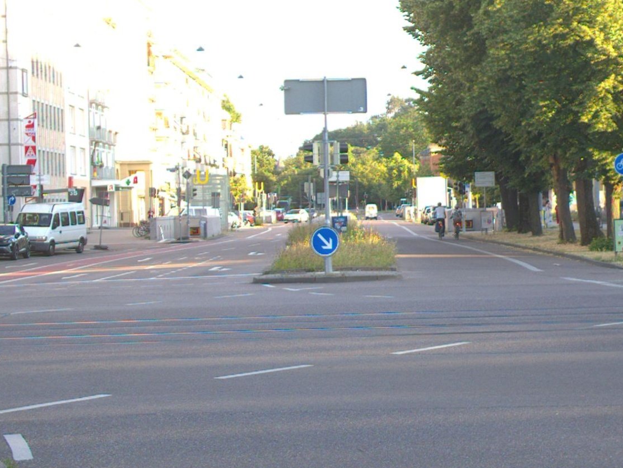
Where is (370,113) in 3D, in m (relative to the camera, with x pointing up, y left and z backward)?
(2.89, -1.41, -46.16)

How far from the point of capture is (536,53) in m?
59.3

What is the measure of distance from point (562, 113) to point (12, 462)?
160ft

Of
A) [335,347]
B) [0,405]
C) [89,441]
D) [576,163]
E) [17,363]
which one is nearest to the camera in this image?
[89,441]

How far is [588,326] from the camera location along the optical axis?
2315 cm

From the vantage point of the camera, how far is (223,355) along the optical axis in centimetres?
1994

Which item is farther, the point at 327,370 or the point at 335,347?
the point at 335,347

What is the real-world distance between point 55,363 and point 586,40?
40923 millimetres

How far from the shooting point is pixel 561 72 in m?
60.1

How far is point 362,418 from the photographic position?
14.2 m

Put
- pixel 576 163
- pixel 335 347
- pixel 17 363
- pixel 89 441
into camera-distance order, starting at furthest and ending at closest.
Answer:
pixel 576 163 → pixel 335 347 → pixel 17 363 → pixel 89 441

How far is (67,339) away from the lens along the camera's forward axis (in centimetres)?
2332

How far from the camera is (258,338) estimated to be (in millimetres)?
22722

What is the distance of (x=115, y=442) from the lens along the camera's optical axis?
43.2 feet

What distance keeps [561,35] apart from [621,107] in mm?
2894

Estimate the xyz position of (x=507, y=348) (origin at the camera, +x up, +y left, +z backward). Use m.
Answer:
(-1.20, -2.08, -20.27)

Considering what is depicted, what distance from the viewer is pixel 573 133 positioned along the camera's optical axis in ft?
201

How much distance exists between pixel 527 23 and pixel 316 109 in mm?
17379

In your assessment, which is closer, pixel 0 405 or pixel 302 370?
pixel 0 405

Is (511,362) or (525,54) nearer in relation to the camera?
(511,362)

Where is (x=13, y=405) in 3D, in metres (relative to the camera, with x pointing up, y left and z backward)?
(-1.40, 2.44, -15.79)

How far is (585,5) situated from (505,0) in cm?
1180

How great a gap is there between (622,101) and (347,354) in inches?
1525
